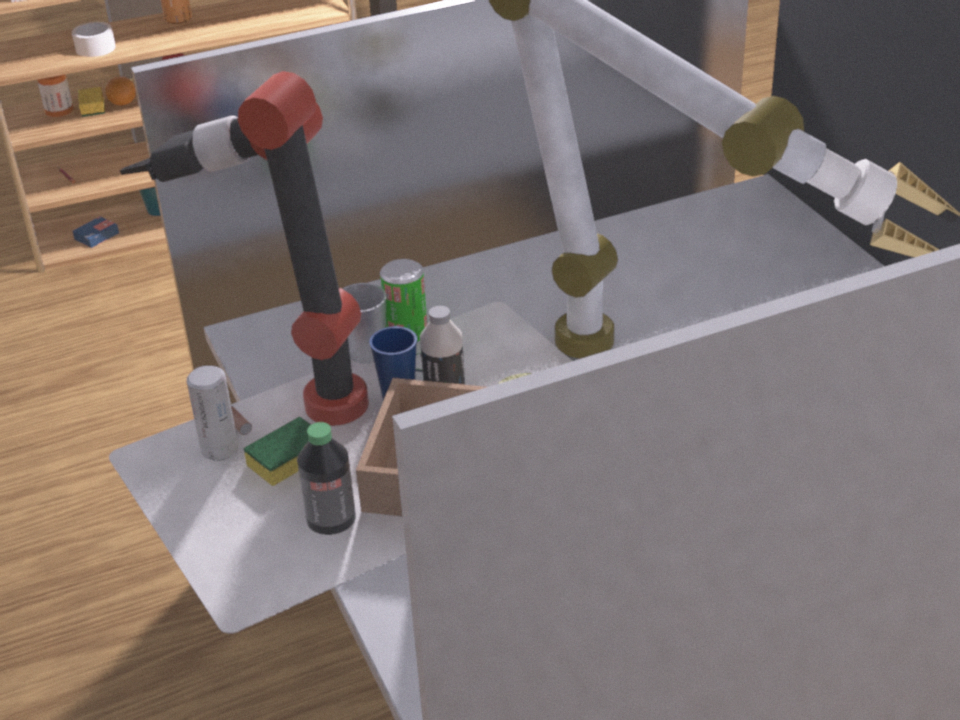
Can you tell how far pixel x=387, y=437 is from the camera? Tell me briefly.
Somewhere near 1.99 m.
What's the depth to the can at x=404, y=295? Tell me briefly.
Around 2.16 m.
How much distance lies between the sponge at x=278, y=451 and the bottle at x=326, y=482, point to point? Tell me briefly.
roughly 0.17 m
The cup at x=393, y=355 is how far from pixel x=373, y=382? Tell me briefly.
Looks like 0.13 m.
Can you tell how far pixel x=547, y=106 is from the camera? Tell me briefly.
Approximately 1.97 m.
